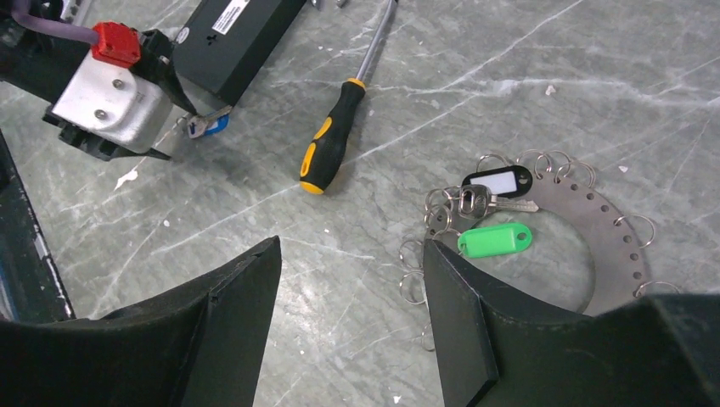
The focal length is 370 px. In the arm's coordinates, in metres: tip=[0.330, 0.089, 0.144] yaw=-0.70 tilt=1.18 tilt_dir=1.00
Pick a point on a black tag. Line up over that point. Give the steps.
Black tag: at (509, 180)
Where the gripper would land: (414, 276)
Error right in the picture ≈ 0.071 m
Error up in the picture ≈ 0.064 m
Picture right, in the arm's axes = (cos(yaw), sin(yaw)) = (cos(-0.70), sin(-0.70)) = (0.765, -0.644)
Picture up, in the arm's axes = (-sin(yaw), cos(yaw)) = (0.644, 0.765)
Move = error right · picture right + error up · picture up = 0.071 · (0.765, -0.644) + 0.064 · (0.644, 0.765) = (0.096, 0.003) m
New position = tip + move = (0.330, 0.089) + (0.096, 0.003) = (0.426, 0.092) m
Length of the move = √(0.096² + 0.003²) = 0.096 m
Lined up to begin with (within 0.02 m)? 0.096 ≥ 0.02, so no
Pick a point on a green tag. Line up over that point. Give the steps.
Green tag: at (503, 239)
Where the gripper would land: (414, 276)
Error right in the picture ≈ 0.064 m
Error up in the picture ≈ 0.022 m
Picture right, in the arm's axes = (cos(yaw), sin(yaw)) = (cos(-0.70), sin(-0.70)) = (0.765, -0.644)
Picture up, in the arm's axes = (-sin(yaw), cos(yaw)) = (0.644, 0.765)
Move = error right · picture right + error up · picture up = 0.064 · (0.765, -0.644) + 0.022 · (0.644, 0.765) = (0.063, -0.024) m
New position = tip + move = (0.330, 0.089) + (0.063, -0.024) = (0.393, 0.065) m
Length of the move = √(0.063² + (-0.024)²) = 0.067 m
Lined up to begin with (within 0.02 m)? 0.067 ≥ 0.02, so no
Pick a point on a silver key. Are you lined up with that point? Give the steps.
Silver key: at (478, 203)
Where the gripper would land: (414, 276)
Error right in the picture ≈ 0.049 m
Error up in the picture ≈ 0.049 m
Picture right, in the arm's axes = (cos(yaw), sin(yaw)) = (cos(-0.70), sin(-0.70)) = (0.765, -0.644)
Picture up, in the arm's axes = (-sin(yaw), cos(yaw)) = (0.644, 0.765)
Move = error right · picture right + error up · picture up = 0.049 · (0.765, -0.644) + 0.049 · (0.644, 0.765) = (0.069, 0.006) m
New position = tip + move = (0.330, 0.089) + (0.069, 0.006) = (0.399, 0.095) m
Length of the move = √(0.069² + 0.006²) = 0.069 m
Lined up (within 0.02 m)? 0.069 ≥ 0.02, so no
